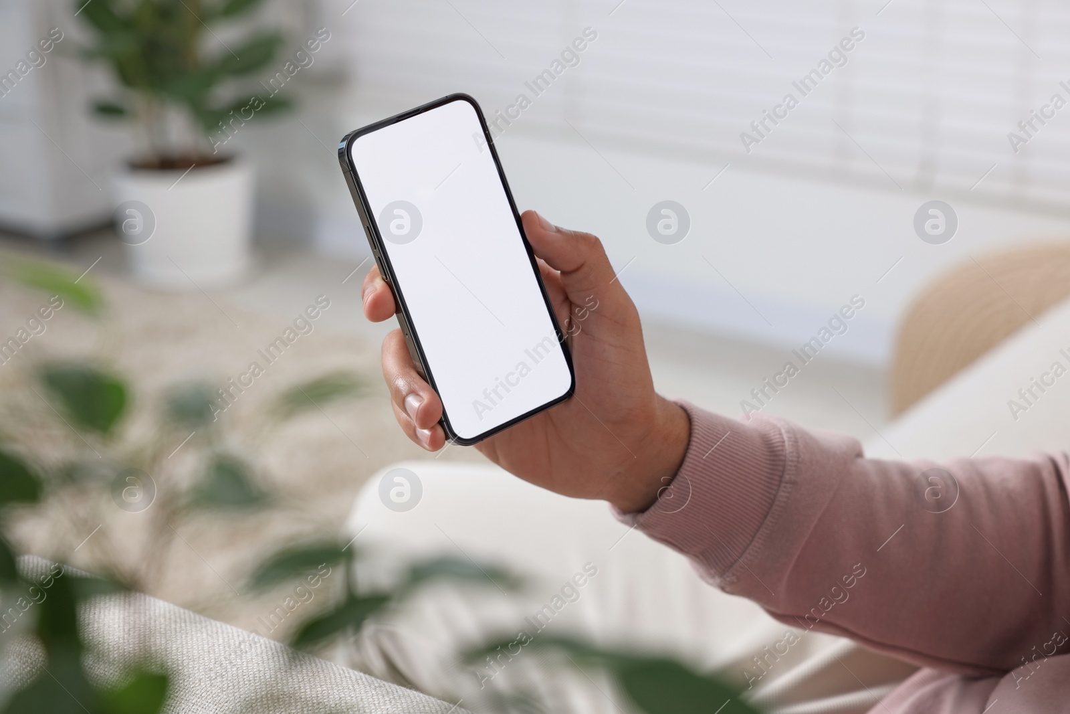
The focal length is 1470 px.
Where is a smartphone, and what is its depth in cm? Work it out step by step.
Pixel: (457, 264)
Opposite edges: (402, 114), (515, 422)
Size in the image = √((515 − 402)² + (422 − 114)²) = 328 px
True size ≈ 14.4 cm
Distance = focal length × true size ÷ size in the image = 1470 × 14.4 ÷ 328 = 64.5 cm
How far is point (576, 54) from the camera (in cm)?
188.1
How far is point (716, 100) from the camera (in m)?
1.81
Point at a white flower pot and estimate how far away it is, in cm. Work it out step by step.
Pixel: (186, 224)
Opposite edges: (116, 224), (251, 224)
Size in the image = 251 − 116 = 135 px
True size ≈ 18.8 cm
Distance = focal length × true size ÷ size in the image = 1470 × 18.8 ÷ 135 = 204.7 cm
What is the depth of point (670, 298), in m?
1.90
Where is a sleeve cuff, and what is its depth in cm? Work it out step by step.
Pixel: (717, 490)
Opposite edges: (679, 551), (764, 417)
Size in the image = √((764 − 679)² + (551 − 417)²) = 159 px
True size ≈ 7.2 cm
Distance = focal length × true size ÷ size in the image = 1470 × 7.2 ÷ 159 = 66.6 cm
